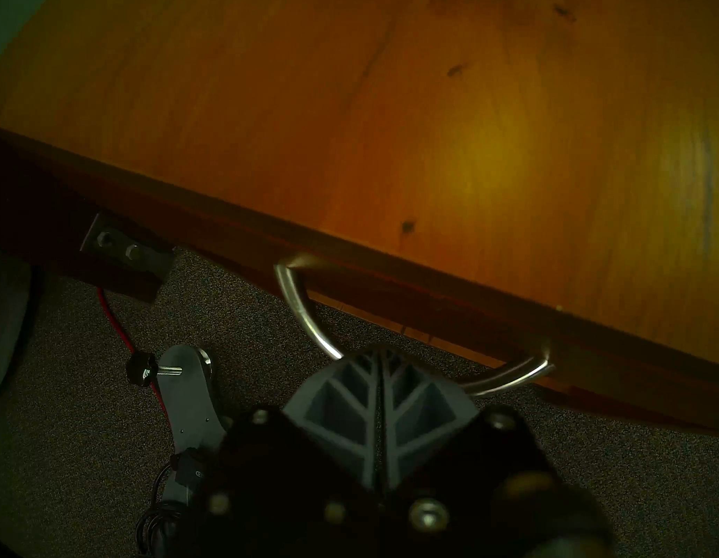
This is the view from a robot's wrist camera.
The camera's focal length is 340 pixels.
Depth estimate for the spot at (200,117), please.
8.2 centimetres
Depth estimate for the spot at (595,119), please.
6.2 centimetres
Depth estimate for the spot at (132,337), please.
77.2 centimetres
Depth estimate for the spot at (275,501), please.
5.6 centimetres
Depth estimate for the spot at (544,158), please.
6.2 centimetres
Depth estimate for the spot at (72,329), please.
81.3 centimetres
